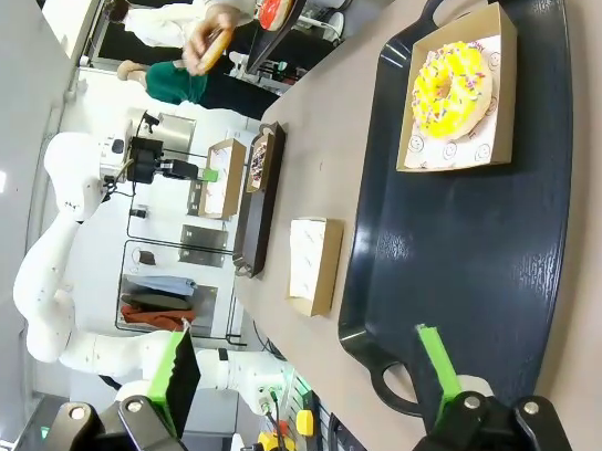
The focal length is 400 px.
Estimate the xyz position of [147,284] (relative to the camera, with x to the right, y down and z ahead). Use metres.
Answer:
(-1.651, 0.638, 4.092)

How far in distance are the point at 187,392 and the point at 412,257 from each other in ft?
1.023

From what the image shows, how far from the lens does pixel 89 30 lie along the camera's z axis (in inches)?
148.54

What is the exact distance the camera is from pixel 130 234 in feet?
13.394

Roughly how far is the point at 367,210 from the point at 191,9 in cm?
226.9

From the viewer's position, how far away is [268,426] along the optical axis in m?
1.005

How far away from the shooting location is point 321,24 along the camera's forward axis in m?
3.154

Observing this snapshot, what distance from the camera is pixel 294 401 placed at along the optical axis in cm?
97.0

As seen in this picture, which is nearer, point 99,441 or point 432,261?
point 99,441

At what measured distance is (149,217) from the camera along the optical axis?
4169 mm

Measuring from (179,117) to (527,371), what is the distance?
446.7cm

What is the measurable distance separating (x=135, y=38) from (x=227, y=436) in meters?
4.801

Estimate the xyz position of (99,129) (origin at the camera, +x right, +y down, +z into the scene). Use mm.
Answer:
(-2207, -1049, 3936)

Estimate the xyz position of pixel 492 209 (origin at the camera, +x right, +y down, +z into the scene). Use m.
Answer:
(0.155, -0.013, 0.300)

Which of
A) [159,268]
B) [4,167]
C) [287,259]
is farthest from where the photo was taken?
[159,268]

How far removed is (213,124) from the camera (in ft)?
14.249

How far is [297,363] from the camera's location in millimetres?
640

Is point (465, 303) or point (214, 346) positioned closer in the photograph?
point (465, 303)

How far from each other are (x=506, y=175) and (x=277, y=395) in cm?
92.6

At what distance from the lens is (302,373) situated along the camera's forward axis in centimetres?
61.4

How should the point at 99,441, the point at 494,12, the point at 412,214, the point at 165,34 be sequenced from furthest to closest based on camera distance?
1. the point at 165,34
2. the point at 412,214
3. the point at 494,12
4. the point at 99,441

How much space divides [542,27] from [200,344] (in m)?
4.552

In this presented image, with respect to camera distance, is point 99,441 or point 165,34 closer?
point 99,441
